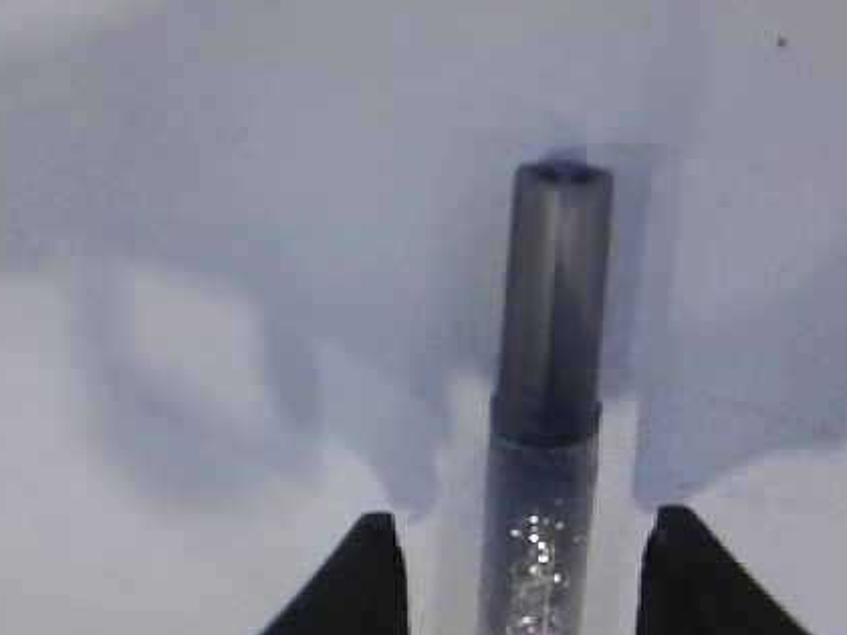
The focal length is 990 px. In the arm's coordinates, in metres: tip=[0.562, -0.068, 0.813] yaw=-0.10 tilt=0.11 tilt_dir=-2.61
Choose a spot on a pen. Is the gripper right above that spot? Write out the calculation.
Pen: pixel (543, 573)
Spot straight below the gripper: (519, 508)
Error right in the image ≈ 0.004 m
Error up in the image ≈ -0.010 m
Image right, in the arm's axes = (cos(yaw), sin(yaw)) = (cos(-0.10), sin(-0.10)) = (0.995, -0.100)
Image up, in the arm's axes = (-sin(yaw), cos(yaw)) = (0.100, 0.995)
Move = error right · image right + error up · image up = 0.004 · (0.995, -0.100) + (-0.010) · (0.100, 0.995) = (0.003, -0.010) m
New position = tip + move = (0.562, -0.068) + (0.003, -0.010) = (0.565, -0.078) m
Length of the move = √(0.003² + (-0.010)²) = 0.010 m
Lined up (within 0.02 m)? 0.010 < 0.02, so yes
